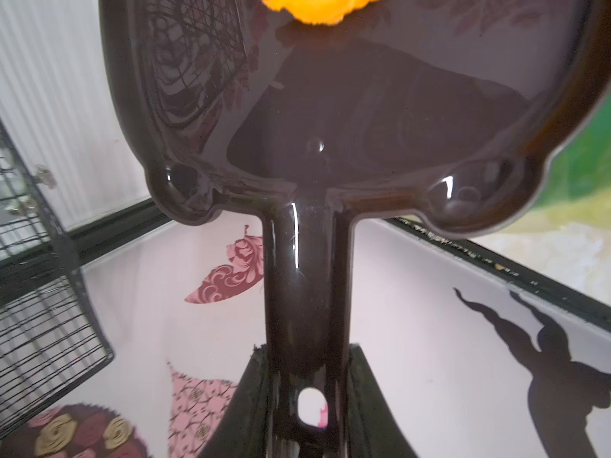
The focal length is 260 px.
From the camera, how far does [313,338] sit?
2.98 inches

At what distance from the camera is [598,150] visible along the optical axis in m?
0.24

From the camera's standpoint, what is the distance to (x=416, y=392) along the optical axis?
0.27 m

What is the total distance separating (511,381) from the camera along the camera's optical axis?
0.937 feet

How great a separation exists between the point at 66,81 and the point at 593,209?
0.56 metres

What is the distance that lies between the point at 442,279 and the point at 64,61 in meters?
0.52

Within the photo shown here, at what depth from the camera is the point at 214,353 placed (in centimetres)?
25.9

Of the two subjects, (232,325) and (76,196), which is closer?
(232,325)

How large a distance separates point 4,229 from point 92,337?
137 millimetres

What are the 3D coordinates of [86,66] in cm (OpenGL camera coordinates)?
(-23.6, 16.3, -26.7)

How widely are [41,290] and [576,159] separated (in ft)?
1.82

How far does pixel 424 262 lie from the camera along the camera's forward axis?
1.310 ft

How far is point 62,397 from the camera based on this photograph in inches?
8.32

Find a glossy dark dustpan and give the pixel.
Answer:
(369,99)

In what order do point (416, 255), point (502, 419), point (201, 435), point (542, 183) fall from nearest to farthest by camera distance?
1. point (542, 183)
2. point (201, 435)
3. point (502, 419)
4. point (416, 255)

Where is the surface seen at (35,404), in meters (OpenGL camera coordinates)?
(-0.214, -0.130, -0.204)

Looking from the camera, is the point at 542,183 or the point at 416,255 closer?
the point at 542,183

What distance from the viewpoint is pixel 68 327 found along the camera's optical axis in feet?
0.81
